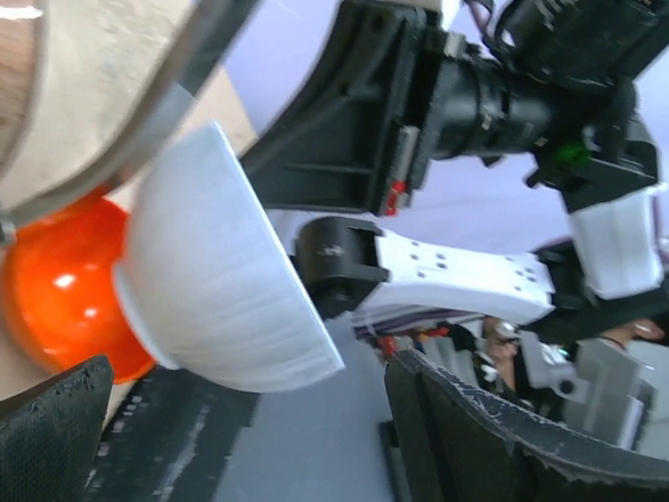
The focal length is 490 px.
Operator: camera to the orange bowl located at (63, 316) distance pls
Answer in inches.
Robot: 11.0 inches
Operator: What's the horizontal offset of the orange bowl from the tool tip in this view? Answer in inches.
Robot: Left: 4.7 inches
